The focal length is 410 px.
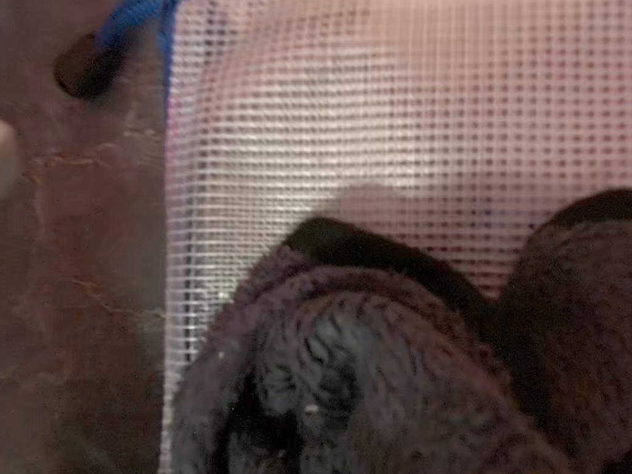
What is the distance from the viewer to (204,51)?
128 millimetres

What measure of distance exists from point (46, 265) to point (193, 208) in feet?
0.17

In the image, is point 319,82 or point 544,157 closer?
point 544,157

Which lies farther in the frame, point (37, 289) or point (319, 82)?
point (37, 289)

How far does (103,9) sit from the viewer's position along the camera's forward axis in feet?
0.47

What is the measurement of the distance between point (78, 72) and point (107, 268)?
2.18 inches

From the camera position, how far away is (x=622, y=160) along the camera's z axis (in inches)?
3.28

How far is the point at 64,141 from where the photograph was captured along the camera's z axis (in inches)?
5.69

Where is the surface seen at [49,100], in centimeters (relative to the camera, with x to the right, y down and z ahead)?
(-7.8, -3.8, 14.8)

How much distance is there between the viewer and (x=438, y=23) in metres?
0.10

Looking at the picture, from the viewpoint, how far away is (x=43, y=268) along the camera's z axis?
5.65 inches

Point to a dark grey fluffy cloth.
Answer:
(429,408)

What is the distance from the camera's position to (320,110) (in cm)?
11.0

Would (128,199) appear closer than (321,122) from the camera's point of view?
No

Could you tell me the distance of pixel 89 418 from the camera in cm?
13.3

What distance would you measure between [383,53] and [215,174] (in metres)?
0.06

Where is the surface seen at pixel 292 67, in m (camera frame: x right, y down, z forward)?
(-0.005, -0.042, 0.114)

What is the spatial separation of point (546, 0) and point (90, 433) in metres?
0.17
